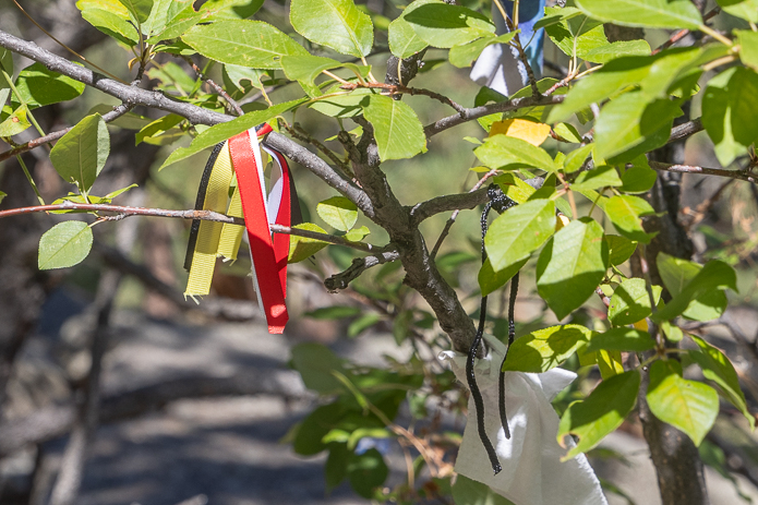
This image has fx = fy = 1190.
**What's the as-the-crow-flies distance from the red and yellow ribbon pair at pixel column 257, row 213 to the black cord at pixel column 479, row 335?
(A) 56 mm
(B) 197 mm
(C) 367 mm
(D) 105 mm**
B

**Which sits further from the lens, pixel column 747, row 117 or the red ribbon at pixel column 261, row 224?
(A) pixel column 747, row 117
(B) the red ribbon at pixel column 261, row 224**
B

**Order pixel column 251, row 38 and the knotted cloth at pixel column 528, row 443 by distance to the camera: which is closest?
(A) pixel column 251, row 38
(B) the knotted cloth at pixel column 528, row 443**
A

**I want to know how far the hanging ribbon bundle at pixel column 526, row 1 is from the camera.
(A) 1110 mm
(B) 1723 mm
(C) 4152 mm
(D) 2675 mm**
A

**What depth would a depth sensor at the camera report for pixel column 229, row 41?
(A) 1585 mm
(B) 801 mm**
B

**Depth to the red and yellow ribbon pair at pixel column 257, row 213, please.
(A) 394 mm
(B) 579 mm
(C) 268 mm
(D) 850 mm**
D

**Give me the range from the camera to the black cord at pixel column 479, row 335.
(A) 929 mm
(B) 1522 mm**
A

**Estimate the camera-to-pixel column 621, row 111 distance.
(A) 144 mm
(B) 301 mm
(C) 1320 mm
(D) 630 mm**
D

